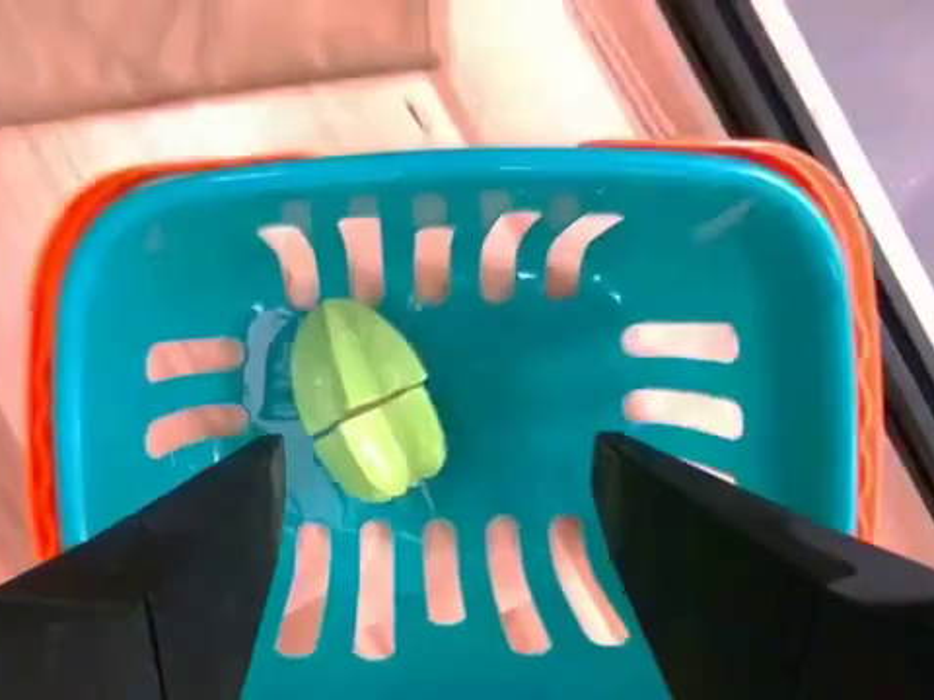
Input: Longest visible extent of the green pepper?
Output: My estimate is 7.2 cm.
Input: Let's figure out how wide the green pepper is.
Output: It measures about 4.8 cm.
